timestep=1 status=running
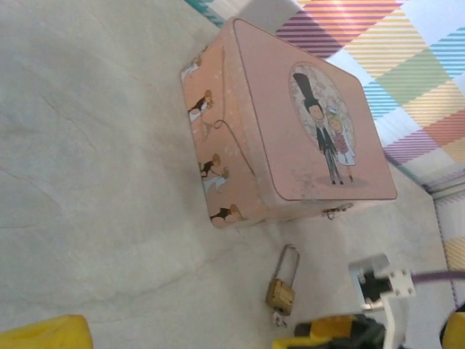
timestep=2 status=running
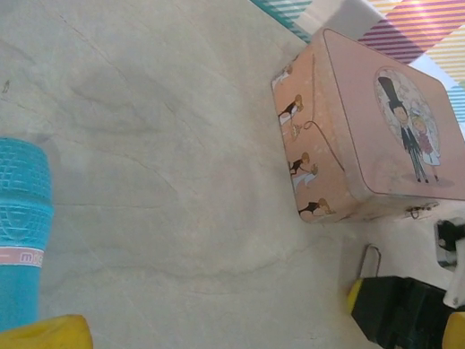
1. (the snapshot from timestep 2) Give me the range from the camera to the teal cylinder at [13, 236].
About 0.176 metres.
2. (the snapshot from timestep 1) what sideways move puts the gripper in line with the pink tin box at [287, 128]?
Roughly 0.021 metres to the right.
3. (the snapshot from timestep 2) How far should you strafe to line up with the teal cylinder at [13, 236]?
Best guess: 0.127 metres to the left.
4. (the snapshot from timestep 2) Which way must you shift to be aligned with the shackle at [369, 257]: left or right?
For the shackle at [369, 257], it's right.
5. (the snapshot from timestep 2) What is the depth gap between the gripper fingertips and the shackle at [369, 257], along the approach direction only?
Looks like 0.263 metres.
